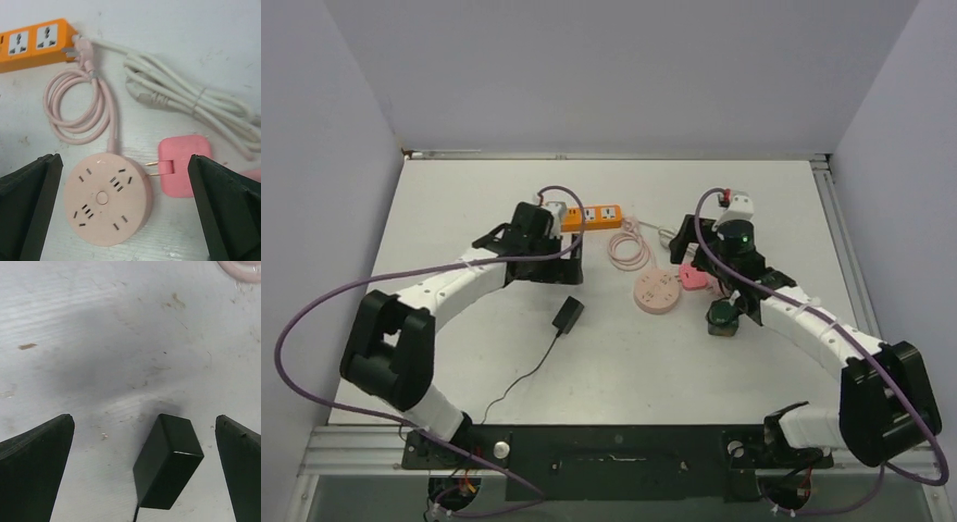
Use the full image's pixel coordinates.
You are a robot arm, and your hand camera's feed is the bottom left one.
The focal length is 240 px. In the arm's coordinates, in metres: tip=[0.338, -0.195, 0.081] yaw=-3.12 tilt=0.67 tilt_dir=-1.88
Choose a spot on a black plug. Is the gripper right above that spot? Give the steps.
Black plug: pixel (167, 469)
Spot straight below the gripper: (126, 391)
Offset right in the image ≈ 0.022 m
Offset up in the image ≈ -0.047 m
Image right, in the arm's axes = (cos(yaw), sin(yaw)) = (cos(-3.12), sin(-3.12)) = (-1.000, -0.022)
Image up, in the arm's axes = (-sin(yaw), cos(yaw)) = (0.022, -1.000)
Move = offset right × image right + offset up × image up = 0.022 × (-1.000, -0.022) + (-0.047) × (0.022, -1.000) = (-0.023, 0.047) m
Goal = tip + move = (0.338, -0.195) + (-0.023, 0.047) = (0.315, -0.148) m
Length of the move = √((-0.023)² + 0.047²) = 0.052 m
Lined up (within 0.02 m)? 0.052 ≥ 0.02, so no
